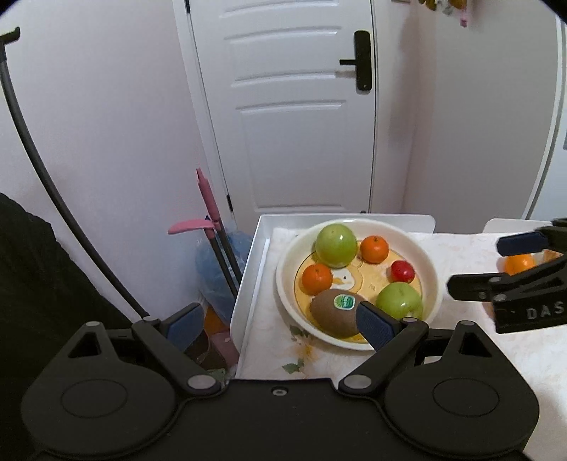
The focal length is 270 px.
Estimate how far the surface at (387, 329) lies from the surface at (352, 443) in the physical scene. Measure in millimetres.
69 mm

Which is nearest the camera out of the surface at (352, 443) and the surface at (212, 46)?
the surface at (352, 443)

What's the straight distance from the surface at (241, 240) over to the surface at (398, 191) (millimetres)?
871 mm

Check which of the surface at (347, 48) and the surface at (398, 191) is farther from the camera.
the surface at (398, 191)

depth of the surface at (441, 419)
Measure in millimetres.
41 mm

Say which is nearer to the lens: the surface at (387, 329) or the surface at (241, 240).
the surface at (387, 329)

